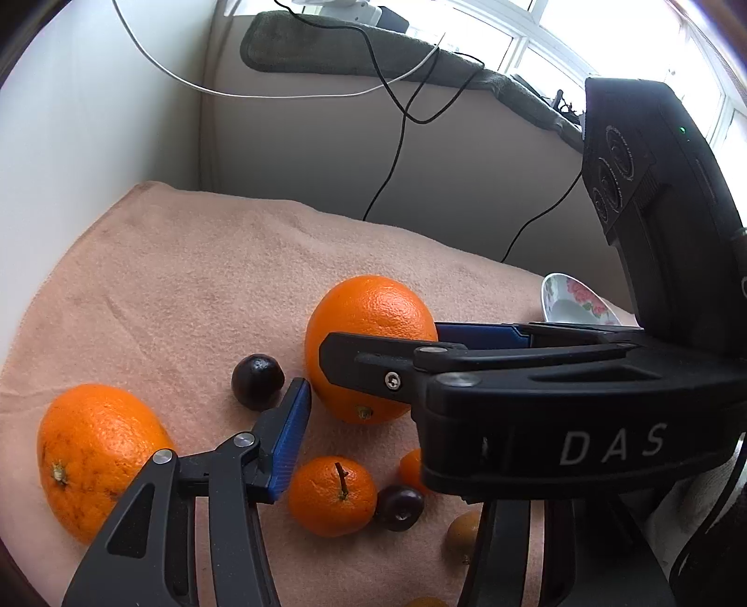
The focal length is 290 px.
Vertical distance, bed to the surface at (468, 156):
61 mm
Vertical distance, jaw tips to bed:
23 mm
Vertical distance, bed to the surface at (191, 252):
0 mm
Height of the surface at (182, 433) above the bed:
0 mm
